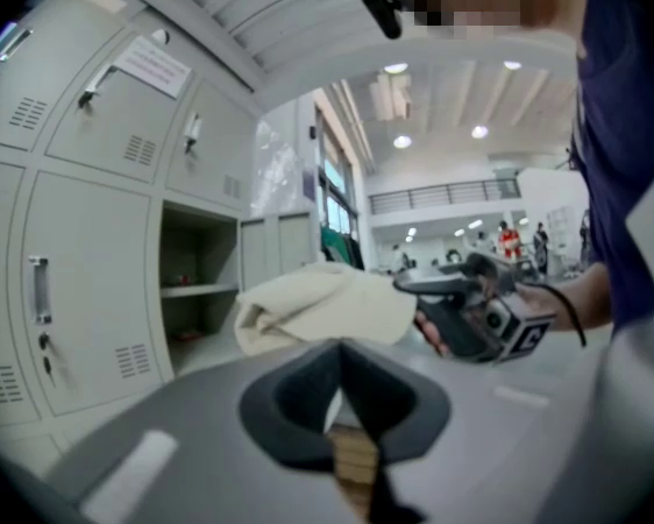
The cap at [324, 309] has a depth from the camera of 17.1 cm.
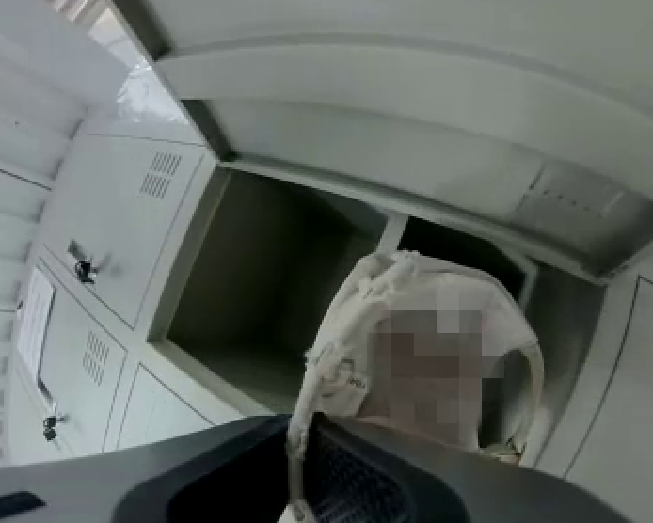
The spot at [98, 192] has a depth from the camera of 39.6 cm.
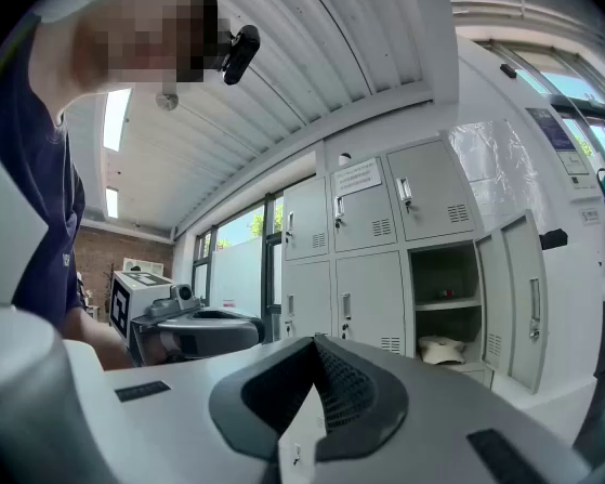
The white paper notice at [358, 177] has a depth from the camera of 69.9 cm.
